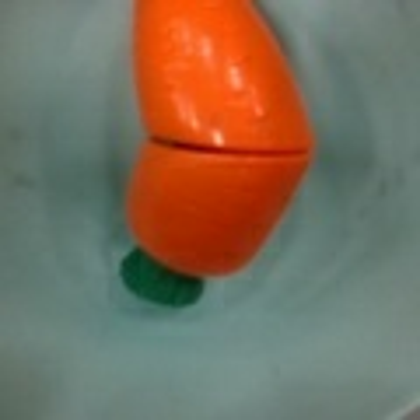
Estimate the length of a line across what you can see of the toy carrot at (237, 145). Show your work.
Real size ≈ 3.2 cm
Endpoints: (147, 142), (308, 148)
Size in the image = sqrt((308 - 147)^2 + (148 - 142)^2) = 161 px
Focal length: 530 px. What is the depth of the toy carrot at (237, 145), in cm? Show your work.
Depth = focal length * real size / size in the image = 530 * 3.2 / 161 = 10.5 cm
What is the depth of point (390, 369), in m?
0.115
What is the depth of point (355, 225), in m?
0.139
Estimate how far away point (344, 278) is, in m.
0.137
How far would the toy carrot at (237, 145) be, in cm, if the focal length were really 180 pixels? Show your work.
Depth = focal length * real size / size in the image = 180 * 3.2 / 161 = 3.6 cm
